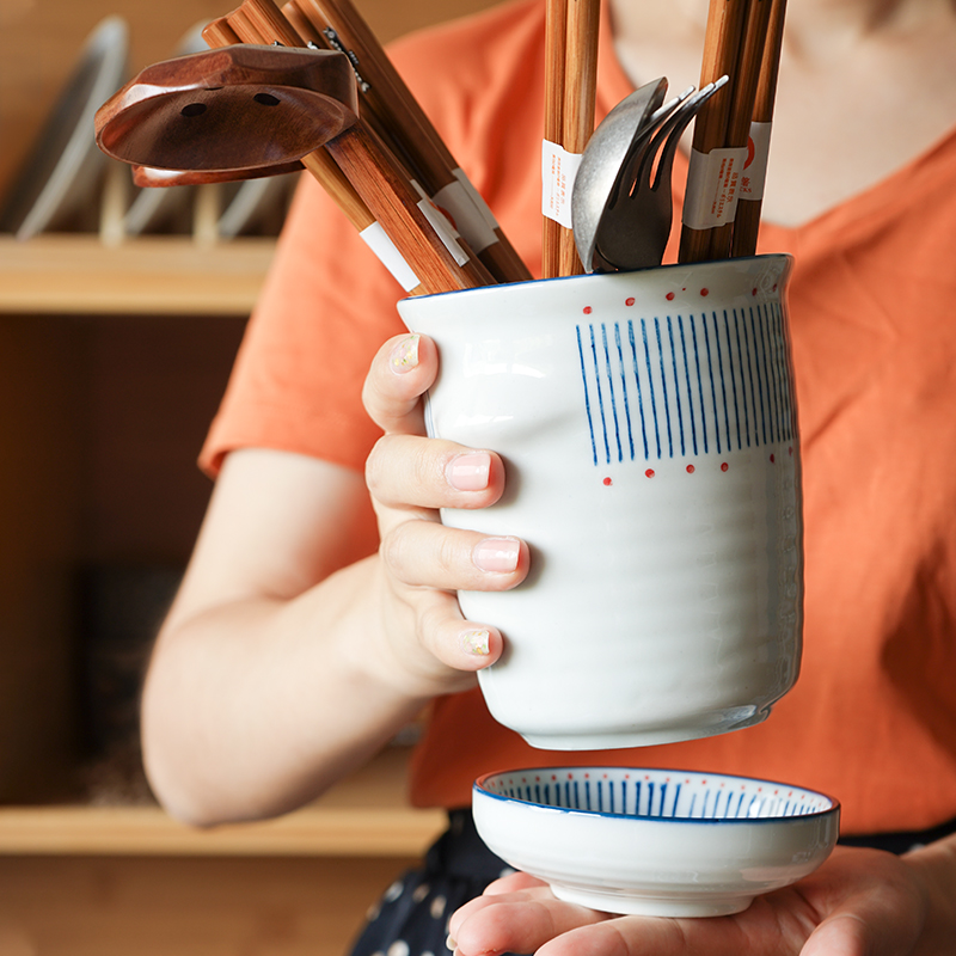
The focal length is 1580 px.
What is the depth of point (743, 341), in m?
0.46
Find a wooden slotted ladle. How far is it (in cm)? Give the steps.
Pixel: (275, 130)
Endpoints: (139, 77), (490, 277)
Size in the image = sqrt((490 - 139)^2 + (277 - 77)^2) = 404 px
Physical size ≈ 11.2 cm
Depth = focal length * physical size / size in the image = 1580 * 11.2 / 404 = 43.8 cm
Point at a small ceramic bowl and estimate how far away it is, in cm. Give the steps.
Pixel: (655, 835)
Endpoints: (476, 825), (831, 846)
Size in the image = sqrt((831 - 476)^2 + (846 - 825)^2) = 356 px
Physical size ≈ 10.7 cm
Depth = focal length * physical size / size in the image = 1580 * 10.7 / 356 = 47.5 cm
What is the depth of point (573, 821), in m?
0.47
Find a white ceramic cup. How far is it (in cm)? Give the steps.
Pixel: (632, 496)
Endpoints: (604, 277), (661, 740)
Size in the image = sqrt((661 - 604)^2 + (740 - 277)^2) = 466 px
Physical size ≈ 13.5 cm
Depth = focal length * physical size / size in the image = 1580 * 13.5 / 466 = 45.8 cm
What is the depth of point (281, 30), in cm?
46.9
